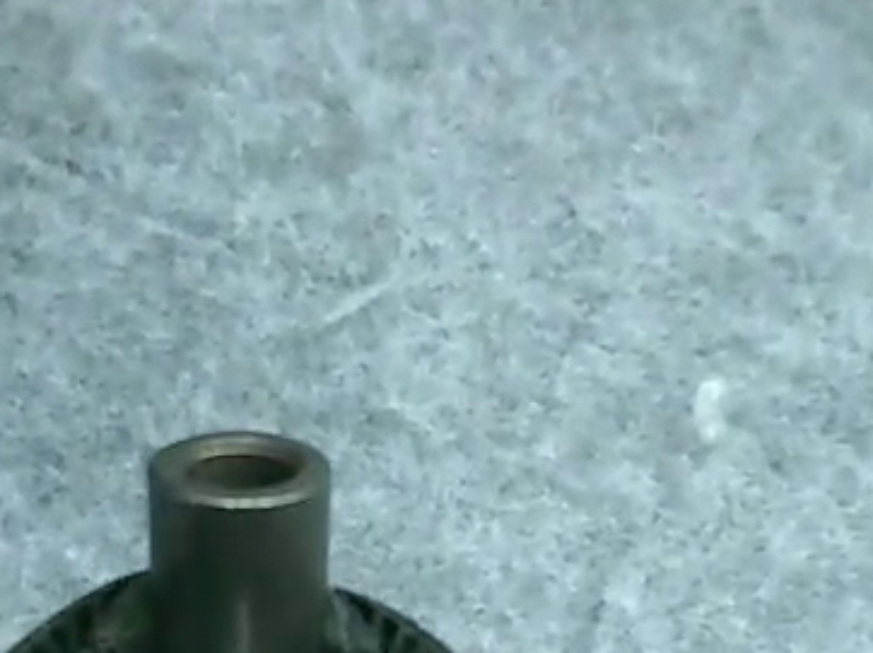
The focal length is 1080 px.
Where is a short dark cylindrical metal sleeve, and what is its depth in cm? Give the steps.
Pixel: (237, 499)
Endpoints: (155, 619), (329, 619)
Apparent size = 329 - 155 = 174 px
Physical size ≈ 1.8 cm
Distance = focal length · physical size / apparent size = 1080 · 1.8 / 174 = 11.2 cm
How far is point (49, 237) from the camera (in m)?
0.153
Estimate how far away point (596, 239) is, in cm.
16.0
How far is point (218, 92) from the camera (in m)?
0.156
